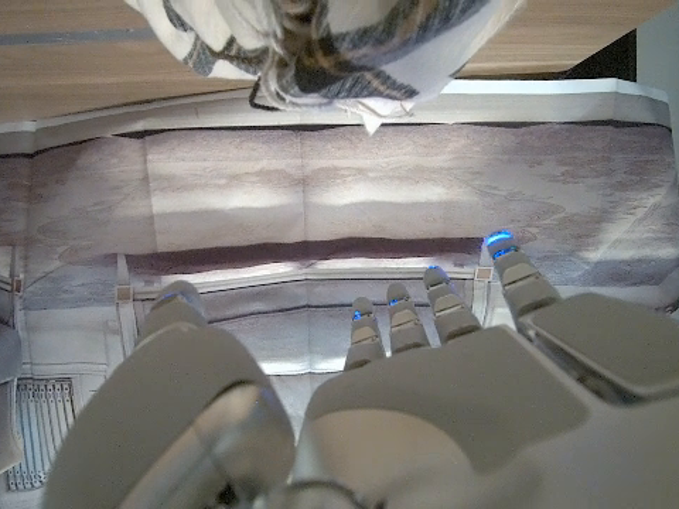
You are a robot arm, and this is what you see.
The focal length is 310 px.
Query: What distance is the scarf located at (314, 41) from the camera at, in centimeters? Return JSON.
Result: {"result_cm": 11.8}
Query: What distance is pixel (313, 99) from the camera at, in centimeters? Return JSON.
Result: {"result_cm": 15.9}
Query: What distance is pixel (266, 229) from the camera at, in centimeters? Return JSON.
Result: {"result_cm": 51.8}
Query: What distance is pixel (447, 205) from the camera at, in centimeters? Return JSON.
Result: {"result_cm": 53.5}
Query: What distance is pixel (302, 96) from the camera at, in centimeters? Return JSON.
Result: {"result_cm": 15.9}
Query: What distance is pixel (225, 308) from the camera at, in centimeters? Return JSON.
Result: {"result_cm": 52.0}
